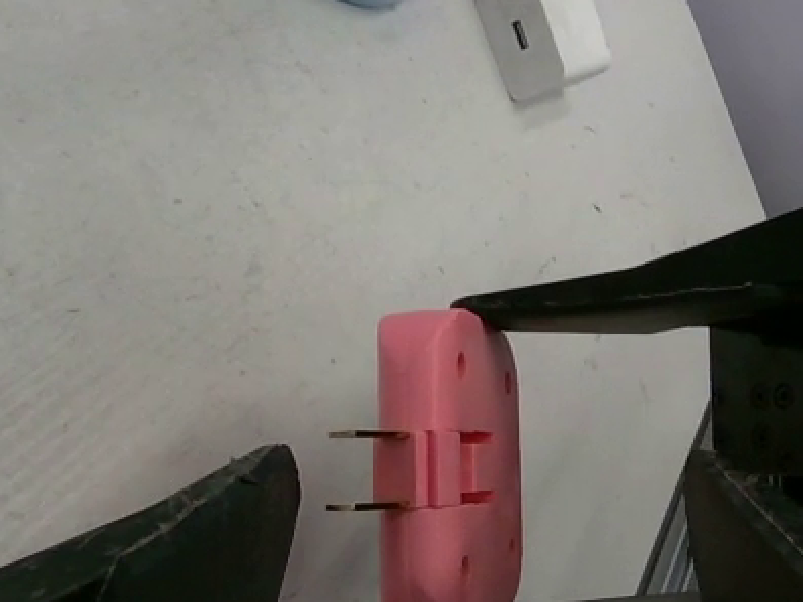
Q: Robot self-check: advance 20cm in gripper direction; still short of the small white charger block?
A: yes
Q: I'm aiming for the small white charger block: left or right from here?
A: right
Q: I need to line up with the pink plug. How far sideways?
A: 0.8cm to the left
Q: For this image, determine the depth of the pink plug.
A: 15.3cm
